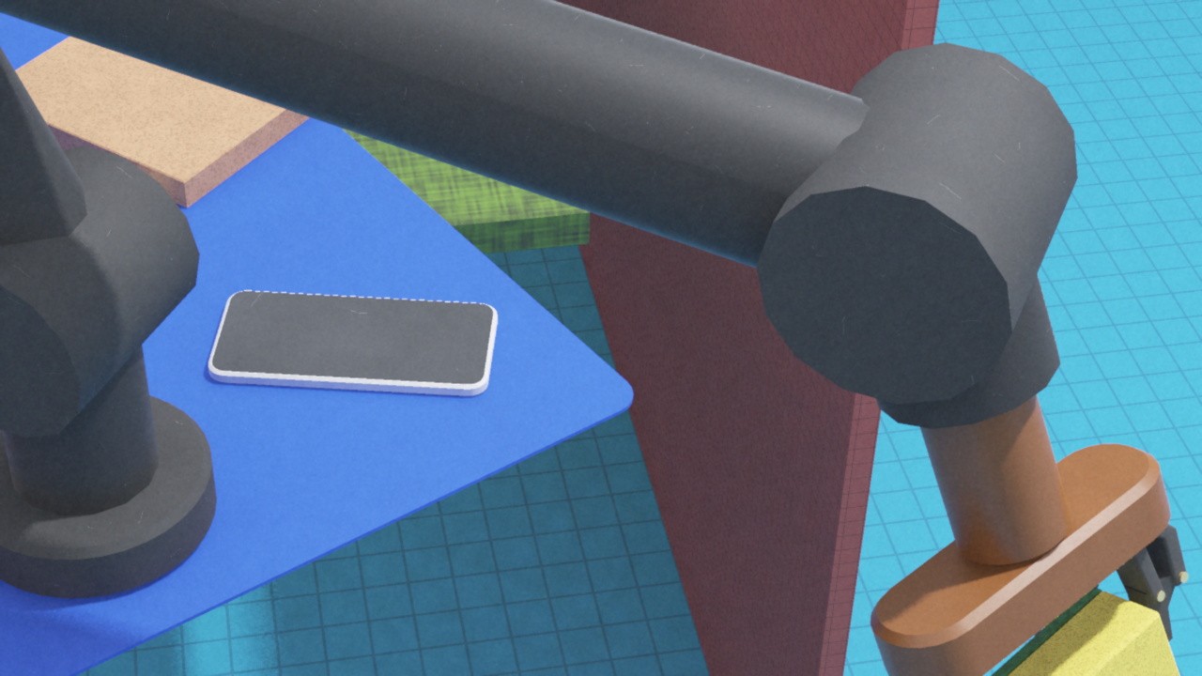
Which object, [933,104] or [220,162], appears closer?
[933,104]

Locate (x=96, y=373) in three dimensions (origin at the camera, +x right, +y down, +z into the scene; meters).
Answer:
(-0.229, 0.016, 0.973)

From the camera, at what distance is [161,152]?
1319mm

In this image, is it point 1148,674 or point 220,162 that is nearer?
point 1148,674

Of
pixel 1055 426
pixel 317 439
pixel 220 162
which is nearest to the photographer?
pixel 317 439

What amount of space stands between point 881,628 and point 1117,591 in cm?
136.7

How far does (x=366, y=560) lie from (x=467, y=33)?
55.07 inches

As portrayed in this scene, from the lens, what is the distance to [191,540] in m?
1.075

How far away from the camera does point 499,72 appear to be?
0.807m

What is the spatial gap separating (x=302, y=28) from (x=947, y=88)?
0.805 feet

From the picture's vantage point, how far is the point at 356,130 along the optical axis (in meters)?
0.850

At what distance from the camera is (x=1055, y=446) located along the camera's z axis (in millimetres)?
2311

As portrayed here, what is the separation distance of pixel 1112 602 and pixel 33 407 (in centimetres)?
49.1

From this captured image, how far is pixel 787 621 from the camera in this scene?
171.6 cm

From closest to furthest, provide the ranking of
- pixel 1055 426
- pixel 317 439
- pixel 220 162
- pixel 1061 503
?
pixel 1061 503 < pixel 317 439 < pixel 220 162 < pixel 1055 426

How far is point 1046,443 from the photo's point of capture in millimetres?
843

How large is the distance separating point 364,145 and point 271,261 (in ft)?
0.435

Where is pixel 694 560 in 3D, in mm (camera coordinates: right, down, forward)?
(90, 215, 2067)

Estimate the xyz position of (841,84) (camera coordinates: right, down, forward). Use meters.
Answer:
(0.158, -0.167, 1.408)

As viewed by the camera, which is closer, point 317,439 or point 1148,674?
point 1148,674

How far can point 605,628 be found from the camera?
2093 mm

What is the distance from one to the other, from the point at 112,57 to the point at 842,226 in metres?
0.770

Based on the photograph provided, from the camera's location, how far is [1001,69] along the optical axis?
809 millimetres
